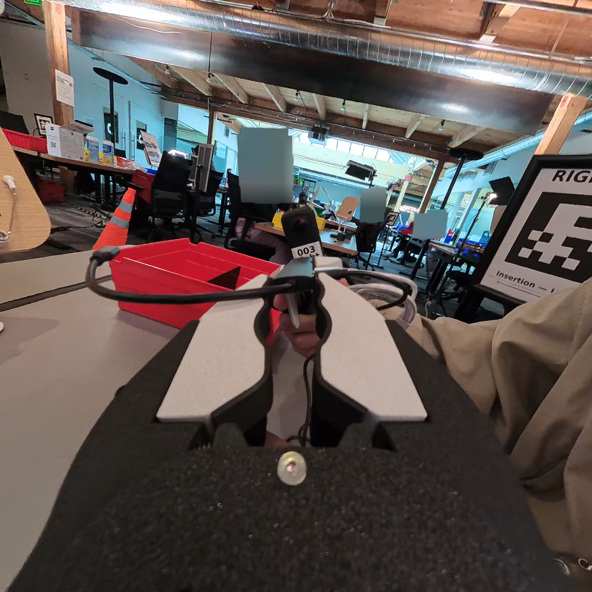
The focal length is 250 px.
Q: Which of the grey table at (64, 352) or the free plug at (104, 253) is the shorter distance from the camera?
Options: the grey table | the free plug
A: the free plug
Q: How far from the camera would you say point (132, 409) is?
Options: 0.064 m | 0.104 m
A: 0.064 m
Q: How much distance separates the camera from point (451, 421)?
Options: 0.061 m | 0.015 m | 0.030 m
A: 0.061 m
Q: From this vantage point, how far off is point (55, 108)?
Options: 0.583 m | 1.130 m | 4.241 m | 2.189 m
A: 4.241 m
